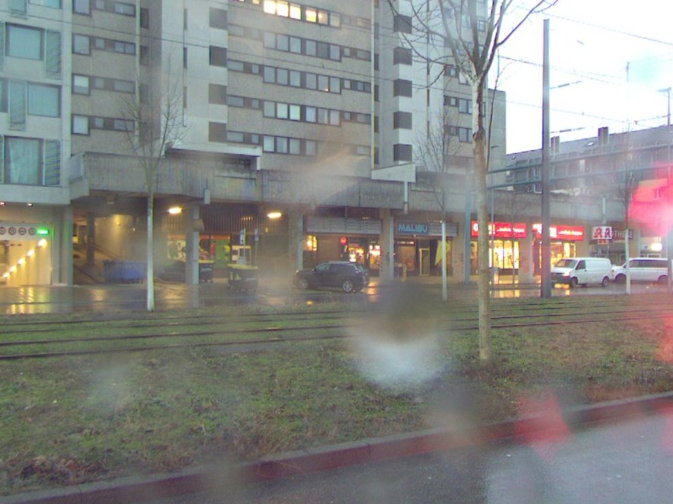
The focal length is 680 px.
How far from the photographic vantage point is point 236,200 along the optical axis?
47.2m

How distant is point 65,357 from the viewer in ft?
25.7

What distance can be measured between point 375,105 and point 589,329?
5186 cm

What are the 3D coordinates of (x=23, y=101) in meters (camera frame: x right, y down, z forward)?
(-16.25, -7.51, 34.02)

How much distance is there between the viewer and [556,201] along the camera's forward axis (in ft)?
184

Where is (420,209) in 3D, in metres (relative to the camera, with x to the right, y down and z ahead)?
(6.68, -3.30, 55.64)

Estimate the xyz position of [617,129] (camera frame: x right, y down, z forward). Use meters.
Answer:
(11.20, -4.71, 28.05)

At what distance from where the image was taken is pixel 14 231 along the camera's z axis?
3600cm

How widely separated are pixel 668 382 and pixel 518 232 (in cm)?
5094

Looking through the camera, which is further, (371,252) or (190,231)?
(371,252)

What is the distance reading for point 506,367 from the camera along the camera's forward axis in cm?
779

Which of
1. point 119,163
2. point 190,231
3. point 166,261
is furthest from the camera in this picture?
point 166,261

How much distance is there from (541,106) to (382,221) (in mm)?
23376

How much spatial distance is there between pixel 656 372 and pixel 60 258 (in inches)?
1372

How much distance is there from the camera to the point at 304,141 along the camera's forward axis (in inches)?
2277

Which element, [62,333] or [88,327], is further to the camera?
[88,327]

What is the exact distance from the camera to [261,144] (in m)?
55.7

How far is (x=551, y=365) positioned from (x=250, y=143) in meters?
41.2

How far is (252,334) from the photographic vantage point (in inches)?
404

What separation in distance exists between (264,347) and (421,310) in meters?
7.15

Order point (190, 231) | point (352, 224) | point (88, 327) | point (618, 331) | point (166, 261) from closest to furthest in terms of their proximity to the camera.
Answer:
1. point (88, 327)
2. point (618, 331)
3. point (190, 231)
4. point (166, 261)
5. point (352, 224)

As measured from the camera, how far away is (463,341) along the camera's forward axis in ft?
33.2
